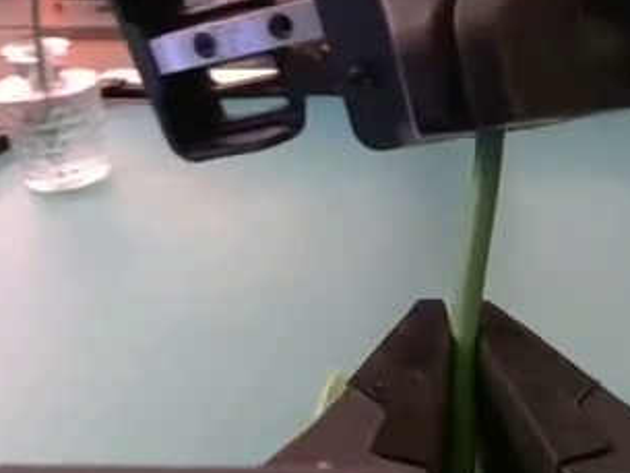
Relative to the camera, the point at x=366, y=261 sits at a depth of 38.2 cm.
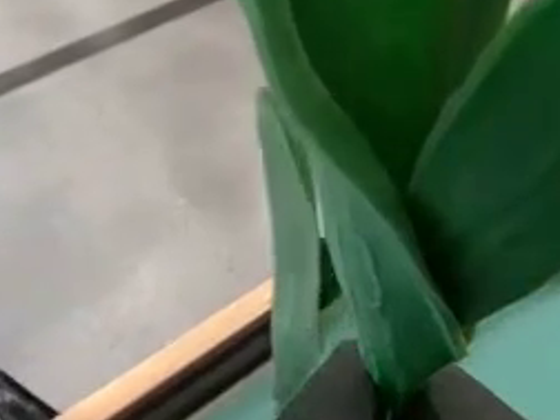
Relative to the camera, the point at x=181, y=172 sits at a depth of 170.9 cm.
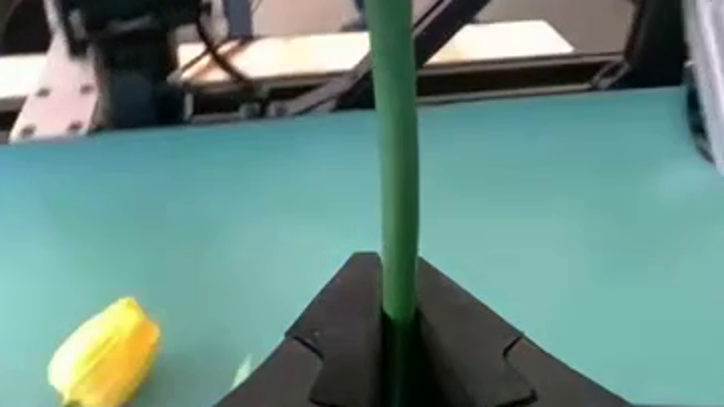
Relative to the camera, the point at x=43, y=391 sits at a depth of 27.6 cm.
